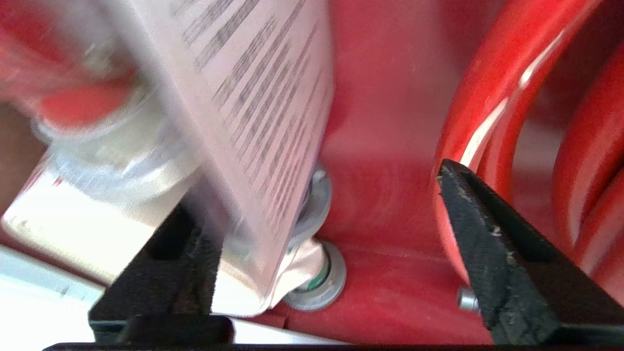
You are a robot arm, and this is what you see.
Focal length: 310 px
(1) What's the range from the camera to pixel (133, 107)? Reply in plain English.
Solution: Along the camera's viewing axis, pixel (133, 107) is 15.3 cm out.
(2) How far into the scene is pixel (375, 89), counting from the camera? Reply in plain English.
Solution: Pixel (375, 89) appears at a camera distance of 23.2 cm.
(3) For my depth test, please say which of pixel (423, 330) and pixel (104, 15) is the farther object. Reply in plain English.
Solution: For pixel (423, 330) versus pixel (104, 15), the deeper object is pixel (423, 330).
(4) For this image, is pixel (42, 198) less than 12 cm away from the camera?
Solution: No.
(5) Can you tell me whether pixel (421, 236) or pixel (478, 99) is closer to the camera? Reply in plain English.
Solution: Out of pixel (421, 236) and pixel (478, 99), closest to the camera is pixel (478, 99).
(6) need distance pixel (375, 89) to pixel (421, 236)
Reply in plain English.
Solution: Measured point to point, pixel (375, 89) and pixel (421, 236) are 25.8 cm apart.
